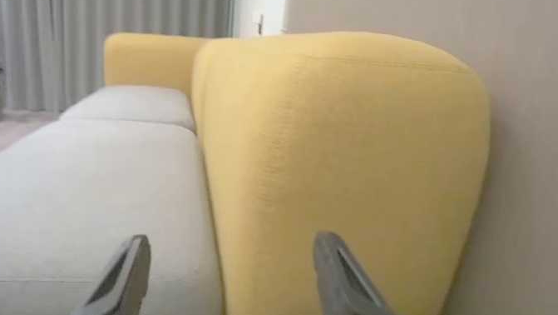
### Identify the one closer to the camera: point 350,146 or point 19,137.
point 350,146

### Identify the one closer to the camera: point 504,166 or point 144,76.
point 504,166

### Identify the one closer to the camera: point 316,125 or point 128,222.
point 316,125

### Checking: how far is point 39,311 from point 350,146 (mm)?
about 459mm

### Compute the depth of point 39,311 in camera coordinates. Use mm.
about 497mm

